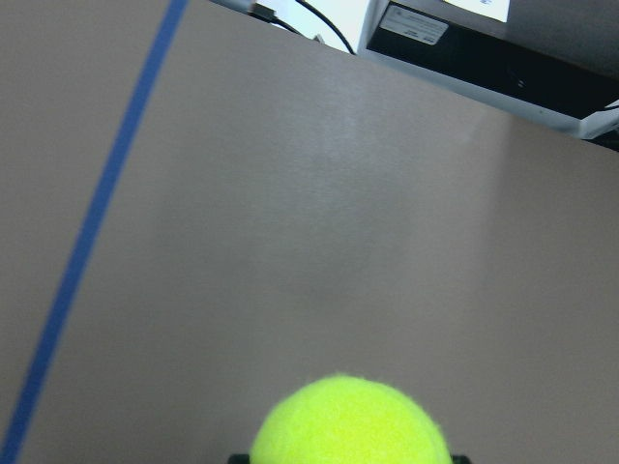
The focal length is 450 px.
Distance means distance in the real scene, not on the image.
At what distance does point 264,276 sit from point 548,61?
11.90 inches

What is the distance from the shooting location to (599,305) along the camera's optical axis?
0.979 ft

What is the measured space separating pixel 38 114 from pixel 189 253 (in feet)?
0.395

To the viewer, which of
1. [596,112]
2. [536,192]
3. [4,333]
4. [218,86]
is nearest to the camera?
[4,333]

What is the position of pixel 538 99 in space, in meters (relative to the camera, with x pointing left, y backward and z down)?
(-0.210, -0.409, -0.121)

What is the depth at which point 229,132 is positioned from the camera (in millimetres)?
277

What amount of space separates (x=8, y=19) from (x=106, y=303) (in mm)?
181

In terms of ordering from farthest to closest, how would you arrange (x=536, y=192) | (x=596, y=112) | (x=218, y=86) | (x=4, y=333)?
(x=596, y=112), (x=536, y=192), (x=218, y=86), (x=4, y=333)

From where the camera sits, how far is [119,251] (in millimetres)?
257

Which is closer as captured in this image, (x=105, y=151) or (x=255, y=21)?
(x=105, y=151)

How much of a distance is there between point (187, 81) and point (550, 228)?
25.7cm

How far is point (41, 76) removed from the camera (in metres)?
0.264

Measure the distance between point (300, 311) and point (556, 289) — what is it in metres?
0.172

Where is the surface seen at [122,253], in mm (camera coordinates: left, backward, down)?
(108, -257, 13)

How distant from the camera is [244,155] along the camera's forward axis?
0.277 m

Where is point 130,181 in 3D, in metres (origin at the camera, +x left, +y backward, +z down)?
(0.106, -0.264, -0.029)

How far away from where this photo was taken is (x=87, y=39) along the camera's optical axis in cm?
27.2

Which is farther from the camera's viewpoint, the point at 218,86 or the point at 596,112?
the point at 596,112

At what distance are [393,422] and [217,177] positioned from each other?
6.97 inches

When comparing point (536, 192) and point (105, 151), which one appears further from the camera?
point (536, 192)

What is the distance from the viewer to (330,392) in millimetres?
164

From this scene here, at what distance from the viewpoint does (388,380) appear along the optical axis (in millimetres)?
270

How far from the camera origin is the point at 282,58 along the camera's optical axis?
290mm
